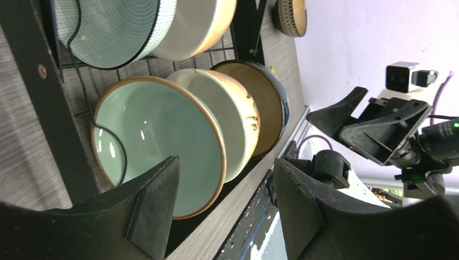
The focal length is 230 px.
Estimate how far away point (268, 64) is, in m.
0.533
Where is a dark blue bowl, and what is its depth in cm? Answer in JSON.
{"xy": [249, 72], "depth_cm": 25.5}
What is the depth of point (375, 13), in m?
0.587
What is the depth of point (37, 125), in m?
0.177
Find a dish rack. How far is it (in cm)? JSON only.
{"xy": [27, 21], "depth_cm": 12.5}
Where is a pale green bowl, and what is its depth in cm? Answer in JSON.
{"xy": [161, 121], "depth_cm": 20.6}
